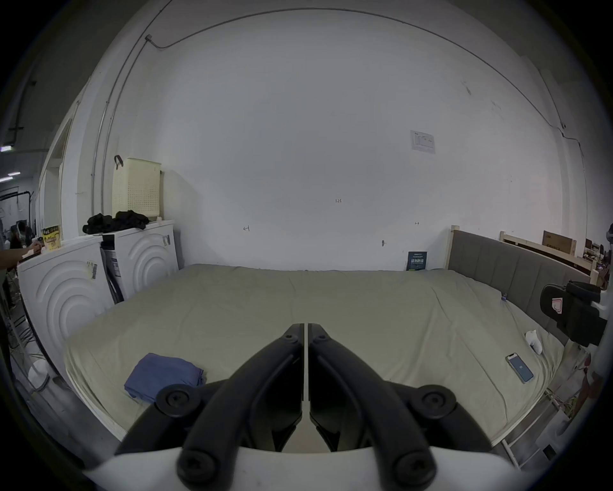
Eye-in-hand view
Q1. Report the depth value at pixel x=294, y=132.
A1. 1098 mm

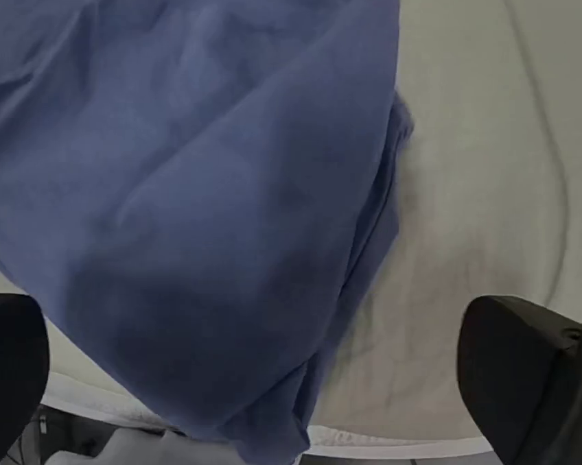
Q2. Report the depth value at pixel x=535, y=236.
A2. 148 mm

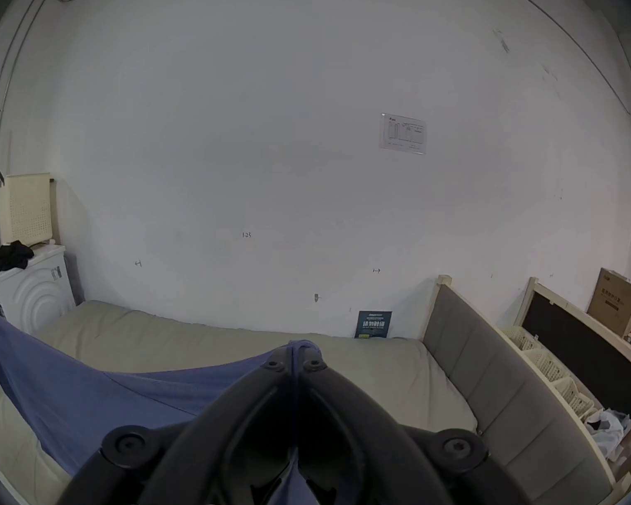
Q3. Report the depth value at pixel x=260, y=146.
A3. 925 mm

